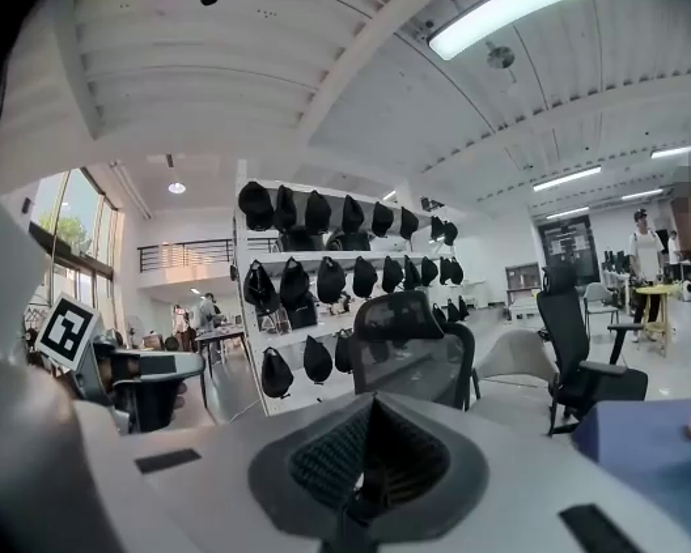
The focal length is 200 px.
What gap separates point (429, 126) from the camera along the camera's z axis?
6.197 ft

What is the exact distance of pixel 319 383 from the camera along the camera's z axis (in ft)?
3.306

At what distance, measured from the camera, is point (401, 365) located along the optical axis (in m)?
0.682

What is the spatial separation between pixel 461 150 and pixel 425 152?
0.530m

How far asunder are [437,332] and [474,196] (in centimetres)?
434.4

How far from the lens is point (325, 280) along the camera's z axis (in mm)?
1092

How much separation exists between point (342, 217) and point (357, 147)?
154.8cm

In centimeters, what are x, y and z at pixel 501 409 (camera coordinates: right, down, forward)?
(86.1, 74.3, 75.0)

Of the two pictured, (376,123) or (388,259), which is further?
(376,123)

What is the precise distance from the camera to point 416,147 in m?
2.268

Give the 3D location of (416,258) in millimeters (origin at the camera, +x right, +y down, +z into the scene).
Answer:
(593, -162, 1590)

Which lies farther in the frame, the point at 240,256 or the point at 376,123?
the point at 376,123

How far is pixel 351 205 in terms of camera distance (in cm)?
128.4

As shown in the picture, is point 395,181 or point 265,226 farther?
point 395,181

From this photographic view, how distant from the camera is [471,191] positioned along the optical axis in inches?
133.31

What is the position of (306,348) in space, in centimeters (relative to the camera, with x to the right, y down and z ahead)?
(-20.7, 37.0, 99.1)

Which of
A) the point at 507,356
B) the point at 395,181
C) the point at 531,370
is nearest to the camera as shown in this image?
the point at 531,370

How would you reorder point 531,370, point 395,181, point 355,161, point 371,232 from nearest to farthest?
point 531,370 < point 371,232 < point 355,161 < point 395,181

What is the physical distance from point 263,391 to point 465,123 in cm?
310.1

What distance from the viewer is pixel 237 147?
5.641 feet

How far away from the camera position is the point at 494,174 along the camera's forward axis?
9.028 feet

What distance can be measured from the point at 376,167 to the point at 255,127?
58.20 inches

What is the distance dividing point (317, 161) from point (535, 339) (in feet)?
8.094
